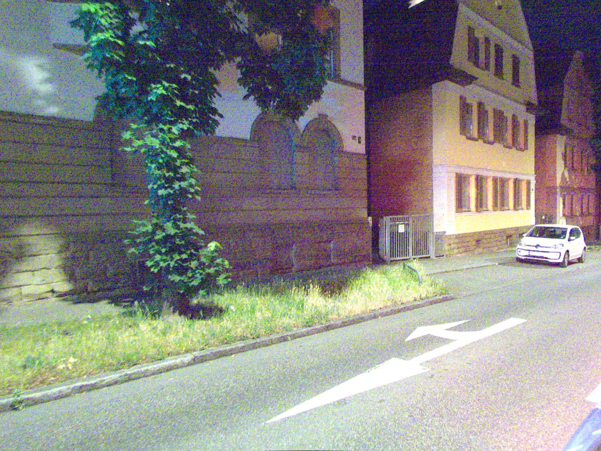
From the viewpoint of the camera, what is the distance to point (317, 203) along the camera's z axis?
10.2 meters

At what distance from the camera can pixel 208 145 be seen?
8.11m

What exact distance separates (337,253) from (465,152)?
8.31 m

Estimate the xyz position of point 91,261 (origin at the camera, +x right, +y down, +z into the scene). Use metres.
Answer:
(-3.71, 0.62, 6.73)

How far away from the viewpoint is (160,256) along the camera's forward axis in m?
4.80

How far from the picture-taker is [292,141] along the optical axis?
9.72 metres

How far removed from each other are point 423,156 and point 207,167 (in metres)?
10.2

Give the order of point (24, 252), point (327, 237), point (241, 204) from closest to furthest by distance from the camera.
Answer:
point (24, 252) → point (241, 204) → point (327, 237)

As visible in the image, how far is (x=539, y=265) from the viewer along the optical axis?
12.9 meters

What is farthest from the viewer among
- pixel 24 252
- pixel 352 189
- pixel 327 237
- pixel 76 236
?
pixel 352 189

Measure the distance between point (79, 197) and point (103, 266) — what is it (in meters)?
1.24

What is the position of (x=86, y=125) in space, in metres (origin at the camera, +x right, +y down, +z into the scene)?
(-3.77, -1.70, 6.66)

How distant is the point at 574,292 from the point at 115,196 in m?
9.69

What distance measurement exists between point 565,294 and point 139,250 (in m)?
8.37

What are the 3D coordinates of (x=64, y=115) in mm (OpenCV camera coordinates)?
(-4066, -1830, 6496)

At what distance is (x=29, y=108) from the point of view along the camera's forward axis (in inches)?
245

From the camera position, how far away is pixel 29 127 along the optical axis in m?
6.16

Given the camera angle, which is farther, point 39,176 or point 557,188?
point 557,188

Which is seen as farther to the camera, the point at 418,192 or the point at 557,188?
the point at 557,188

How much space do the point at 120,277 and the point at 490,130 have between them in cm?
1642

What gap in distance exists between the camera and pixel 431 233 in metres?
13.9

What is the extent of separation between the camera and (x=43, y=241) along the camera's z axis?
20.6 feet
